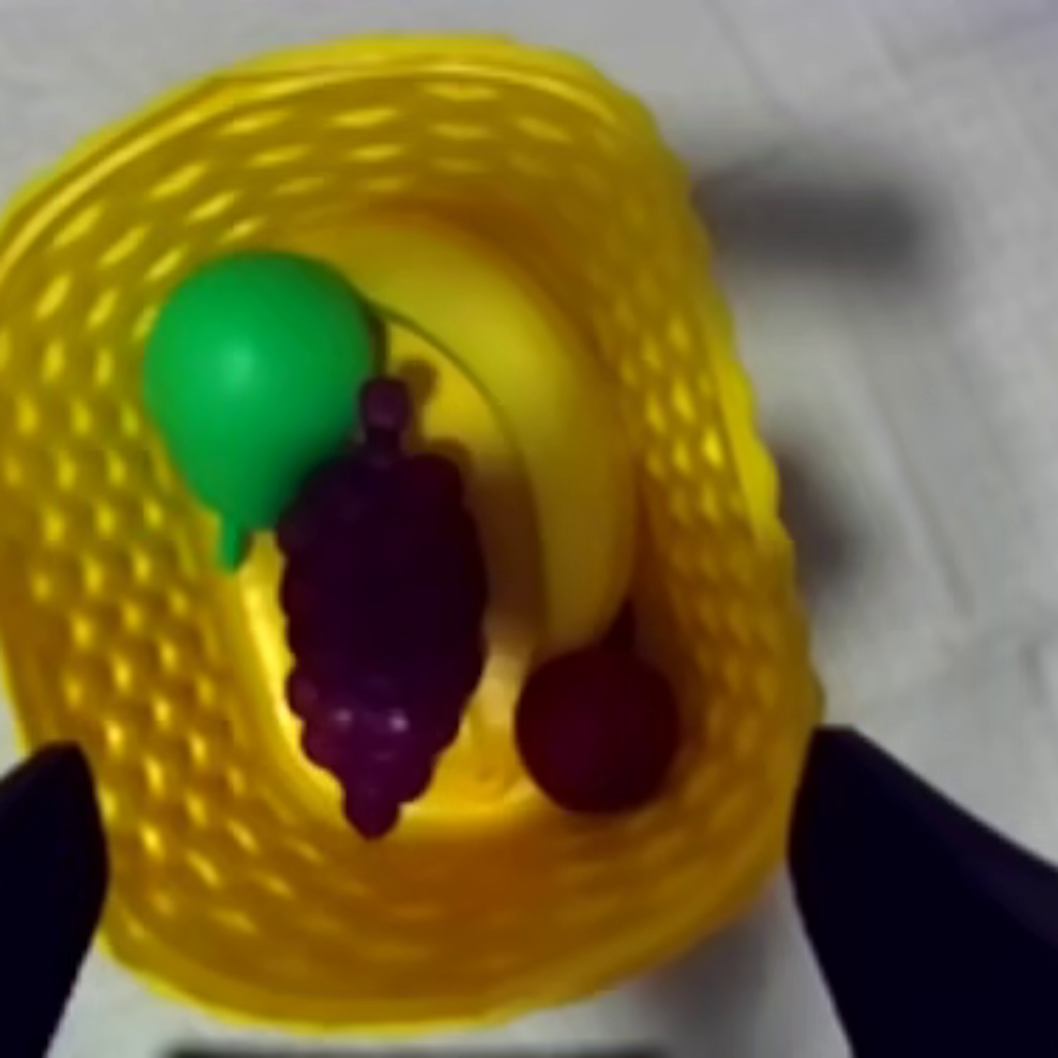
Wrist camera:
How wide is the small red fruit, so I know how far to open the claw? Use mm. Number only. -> 44
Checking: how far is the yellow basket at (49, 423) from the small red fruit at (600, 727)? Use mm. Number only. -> 162
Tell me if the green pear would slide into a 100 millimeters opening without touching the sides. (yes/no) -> Yes.
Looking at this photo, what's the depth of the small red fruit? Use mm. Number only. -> 283
